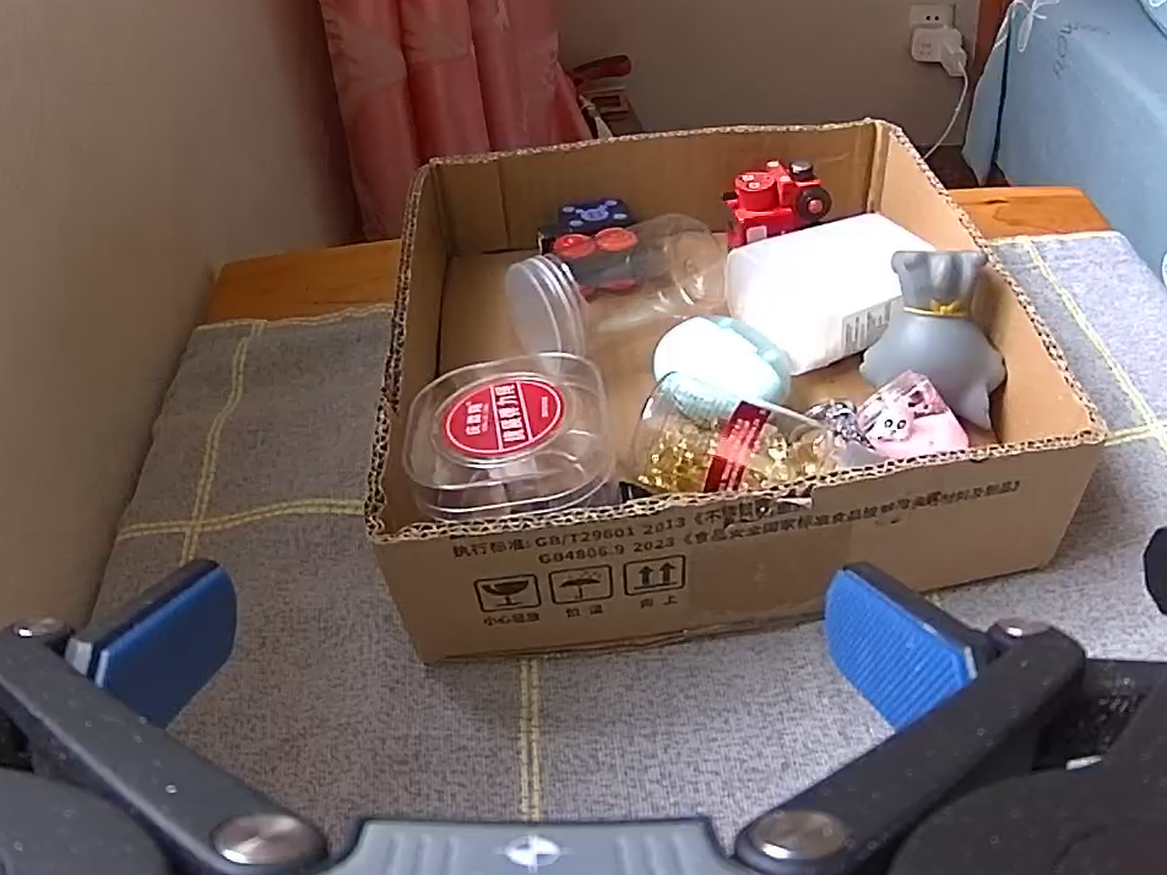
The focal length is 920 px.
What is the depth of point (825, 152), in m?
0.471
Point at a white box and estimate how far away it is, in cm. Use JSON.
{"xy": [824, 278], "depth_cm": 38.4}
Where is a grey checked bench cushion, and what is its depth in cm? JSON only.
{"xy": [297, 608], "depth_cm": 34.5}
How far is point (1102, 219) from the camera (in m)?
0.498
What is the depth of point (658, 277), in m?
0.439
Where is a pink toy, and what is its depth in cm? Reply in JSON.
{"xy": [910, 419], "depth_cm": 33.1}
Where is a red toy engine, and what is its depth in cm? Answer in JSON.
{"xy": [776, 199], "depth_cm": 43.9}
